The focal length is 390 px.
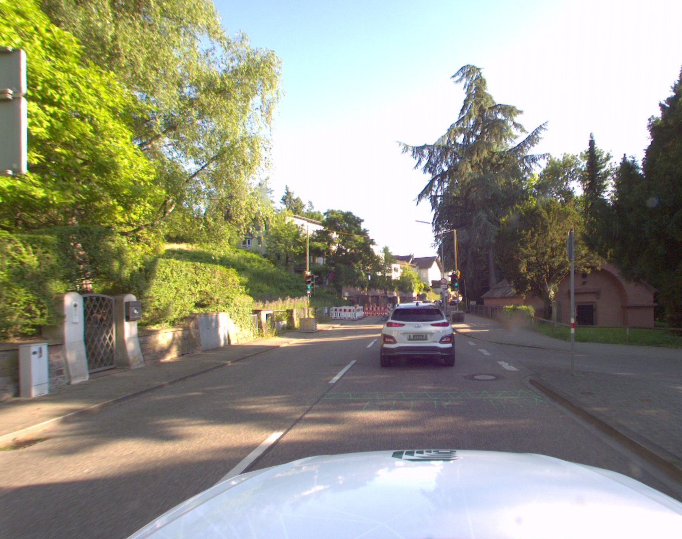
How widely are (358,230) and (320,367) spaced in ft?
168

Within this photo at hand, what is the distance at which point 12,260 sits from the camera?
332 inches

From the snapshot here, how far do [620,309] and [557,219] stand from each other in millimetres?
9788

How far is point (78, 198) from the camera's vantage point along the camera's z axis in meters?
10.6

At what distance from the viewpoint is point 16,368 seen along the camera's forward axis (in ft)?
27.0

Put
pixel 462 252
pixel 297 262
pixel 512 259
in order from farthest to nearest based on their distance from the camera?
pixel 297 262 → pixel 462 252 → pixel 512 259

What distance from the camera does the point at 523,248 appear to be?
60.0 feet

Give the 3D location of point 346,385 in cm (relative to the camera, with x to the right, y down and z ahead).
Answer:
(16, 217, 741)

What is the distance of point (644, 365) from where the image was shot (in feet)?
26.7

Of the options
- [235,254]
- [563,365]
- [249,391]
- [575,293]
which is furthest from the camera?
[235,254]

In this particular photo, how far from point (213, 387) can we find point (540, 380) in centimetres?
648

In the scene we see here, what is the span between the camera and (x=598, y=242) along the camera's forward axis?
1349cm

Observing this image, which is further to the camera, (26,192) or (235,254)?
(235,254)

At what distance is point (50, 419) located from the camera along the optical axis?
21.7 feet

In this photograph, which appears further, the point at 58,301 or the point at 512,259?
the point at 512,259

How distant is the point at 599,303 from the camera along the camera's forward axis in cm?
2296

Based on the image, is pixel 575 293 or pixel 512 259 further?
pixel 575 293

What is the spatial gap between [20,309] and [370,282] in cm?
5566

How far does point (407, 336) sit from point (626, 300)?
71.7 ft

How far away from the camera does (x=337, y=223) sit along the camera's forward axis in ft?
207

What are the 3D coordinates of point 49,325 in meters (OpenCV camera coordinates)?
(-5.70, 1.16, 9.24)

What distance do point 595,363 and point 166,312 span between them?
12.5 meters

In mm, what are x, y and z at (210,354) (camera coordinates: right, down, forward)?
(-3972, 2741, 13510)
